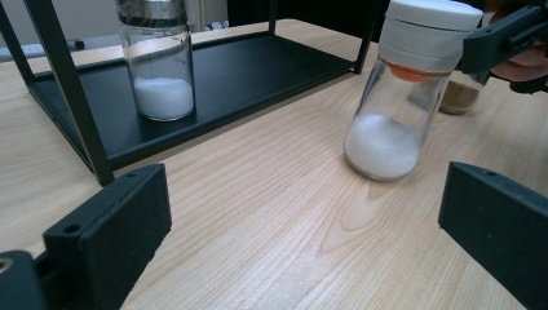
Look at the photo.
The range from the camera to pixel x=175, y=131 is 28.9 cm.
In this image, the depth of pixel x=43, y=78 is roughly 34.7 cm.
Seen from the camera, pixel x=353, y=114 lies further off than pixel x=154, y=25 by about 12.5 cm.
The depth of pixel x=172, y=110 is 29.6 cm.
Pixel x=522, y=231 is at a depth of 6.8 cm.
